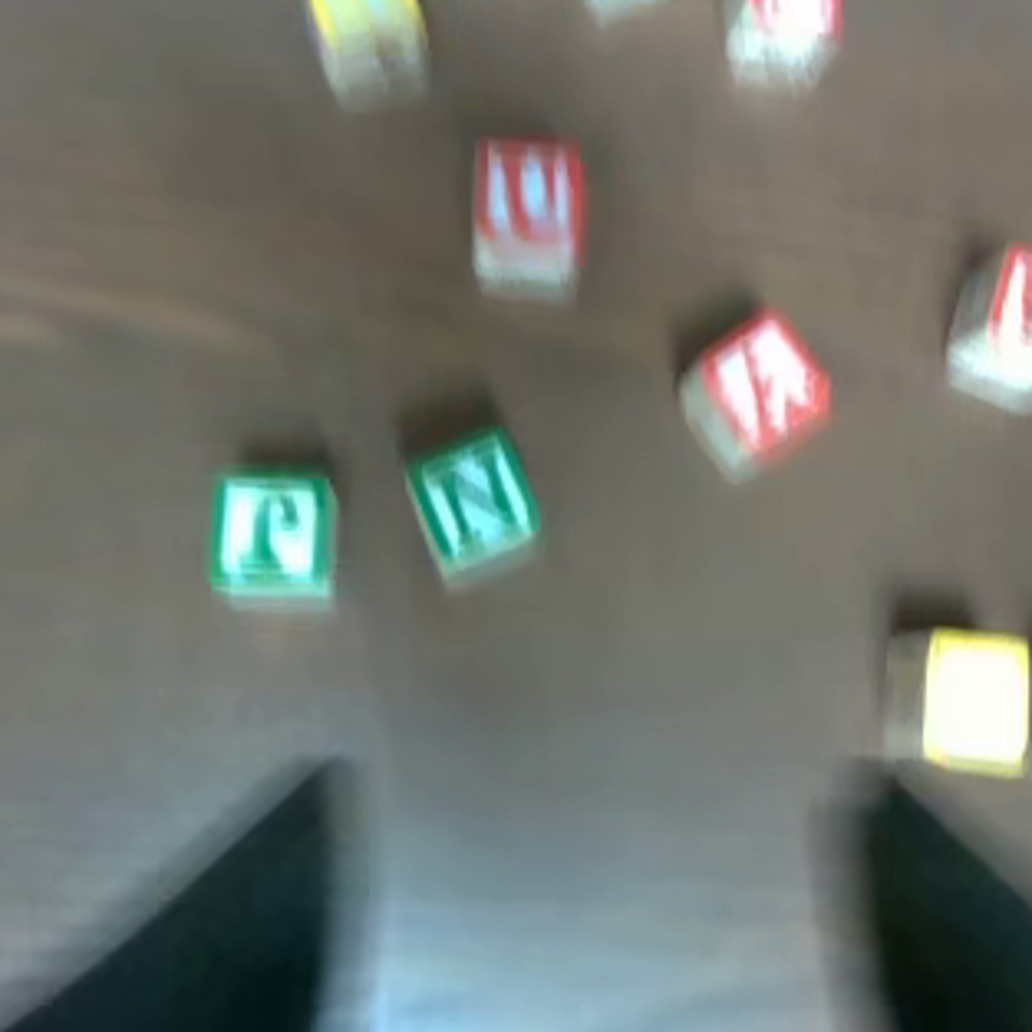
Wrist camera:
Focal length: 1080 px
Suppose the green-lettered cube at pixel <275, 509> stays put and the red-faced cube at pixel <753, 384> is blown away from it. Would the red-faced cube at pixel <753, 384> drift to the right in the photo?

yes

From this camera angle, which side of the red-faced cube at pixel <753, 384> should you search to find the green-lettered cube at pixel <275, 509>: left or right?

left

